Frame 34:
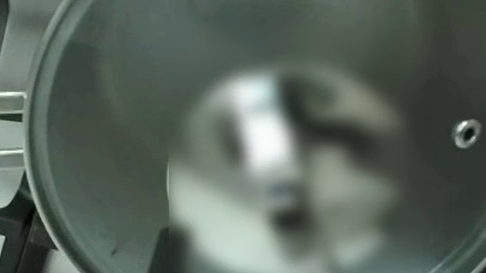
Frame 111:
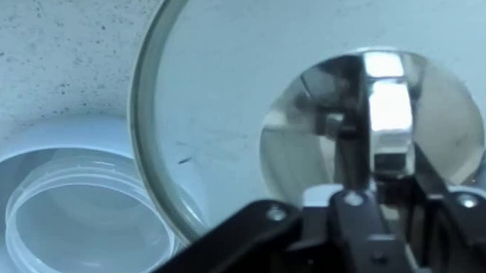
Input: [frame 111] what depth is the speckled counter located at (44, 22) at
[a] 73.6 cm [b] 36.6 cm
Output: b
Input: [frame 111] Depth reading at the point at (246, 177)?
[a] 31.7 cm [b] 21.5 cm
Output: b
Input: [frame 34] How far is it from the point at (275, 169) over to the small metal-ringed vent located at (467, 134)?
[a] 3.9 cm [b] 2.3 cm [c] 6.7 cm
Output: c
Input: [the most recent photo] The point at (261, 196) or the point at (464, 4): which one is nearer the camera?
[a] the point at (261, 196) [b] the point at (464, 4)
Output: b
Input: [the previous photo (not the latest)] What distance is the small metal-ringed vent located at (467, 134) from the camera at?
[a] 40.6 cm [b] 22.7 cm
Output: b
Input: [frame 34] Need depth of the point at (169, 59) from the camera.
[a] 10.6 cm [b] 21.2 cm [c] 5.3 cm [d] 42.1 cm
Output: b
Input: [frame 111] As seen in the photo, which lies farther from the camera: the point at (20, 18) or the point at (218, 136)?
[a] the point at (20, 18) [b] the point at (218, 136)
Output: a
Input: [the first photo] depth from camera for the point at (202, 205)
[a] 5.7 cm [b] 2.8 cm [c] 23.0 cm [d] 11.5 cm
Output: c
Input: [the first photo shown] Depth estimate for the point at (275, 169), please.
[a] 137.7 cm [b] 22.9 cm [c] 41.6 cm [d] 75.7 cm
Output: b
